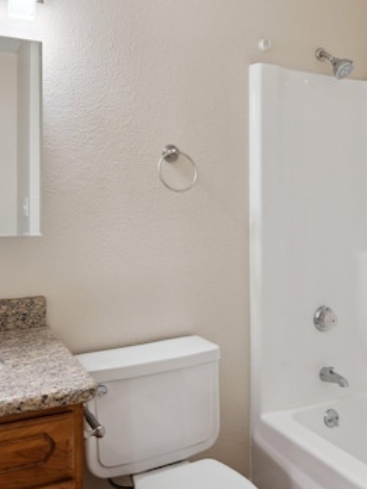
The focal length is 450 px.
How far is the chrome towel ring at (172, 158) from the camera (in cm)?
176.0
